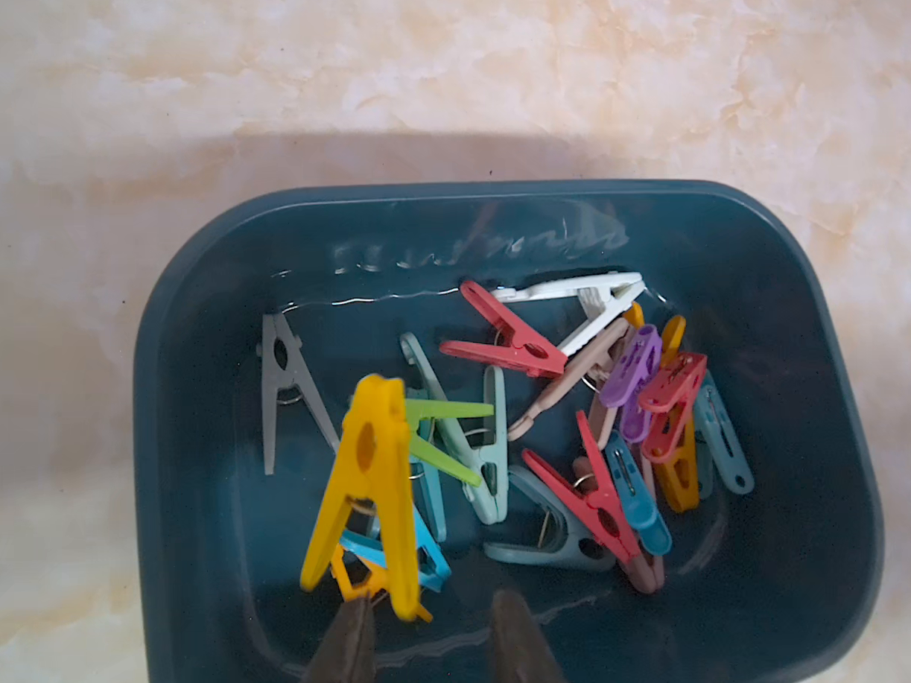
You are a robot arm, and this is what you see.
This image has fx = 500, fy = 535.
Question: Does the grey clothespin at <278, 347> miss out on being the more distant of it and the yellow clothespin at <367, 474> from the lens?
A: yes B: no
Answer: B

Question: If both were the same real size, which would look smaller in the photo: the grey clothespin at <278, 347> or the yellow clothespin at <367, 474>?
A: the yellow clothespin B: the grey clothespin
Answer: B

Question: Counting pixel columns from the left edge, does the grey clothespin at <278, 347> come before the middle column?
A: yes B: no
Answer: A

